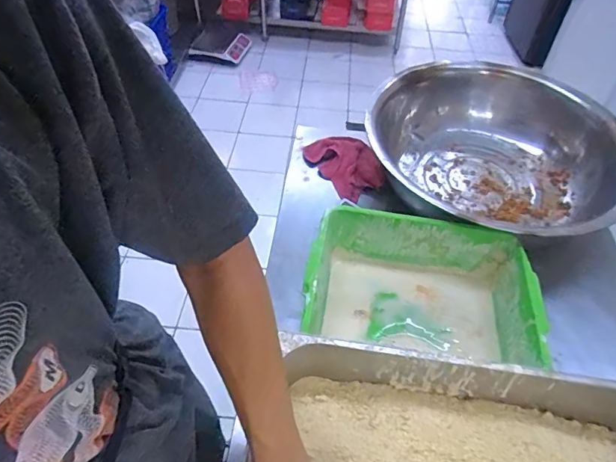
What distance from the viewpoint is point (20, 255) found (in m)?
0.23

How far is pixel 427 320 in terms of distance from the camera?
771mm

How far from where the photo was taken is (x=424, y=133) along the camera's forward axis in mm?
1137

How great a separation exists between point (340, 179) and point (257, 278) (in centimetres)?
60.8

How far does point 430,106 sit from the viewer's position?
109.6 cm

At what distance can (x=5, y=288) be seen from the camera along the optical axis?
22.9 centimetres

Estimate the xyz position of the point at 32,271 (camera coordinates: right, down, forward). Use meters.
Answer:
(-0.149, 0.022, 0.245)

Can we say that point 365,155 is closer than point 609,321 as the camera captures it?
No

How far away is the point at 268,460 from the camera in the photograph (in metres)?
0.43

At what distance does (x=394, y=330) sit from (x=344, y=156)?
473 mm

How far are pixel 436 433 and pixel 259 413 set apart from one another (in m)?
0.30

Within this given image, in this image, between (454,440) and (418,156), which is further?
(418,156)

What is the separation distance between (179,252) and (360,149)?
748mm

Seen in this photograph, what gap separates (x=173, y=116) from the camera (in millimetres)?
305

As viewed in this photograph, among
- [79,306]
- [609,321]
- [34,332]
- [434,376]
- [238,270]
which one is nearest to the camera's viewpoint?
[34,332]

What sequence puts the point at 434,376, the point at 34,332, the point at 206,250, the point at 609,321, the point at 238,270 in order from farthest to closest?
the point at 609,321 → the point at 434,376 → the point at 238,270 → the point at 206,250 → the point at 34,332

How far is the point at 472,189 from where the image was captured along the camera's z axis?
3.373 ft

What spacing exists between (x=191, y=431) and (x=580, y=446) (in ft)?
1.70

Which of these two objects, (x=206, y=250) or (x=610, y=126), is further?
(x=610, y=126)

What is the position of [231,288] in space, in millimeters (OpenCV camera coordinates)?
(-71, 54, 414)

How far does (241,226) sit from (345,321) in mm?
447

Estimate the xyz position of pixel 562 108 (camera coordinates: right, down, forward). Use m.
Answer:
(0.613, -0.294, 1.037)

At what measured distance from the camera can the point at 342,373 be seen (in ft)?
2.06
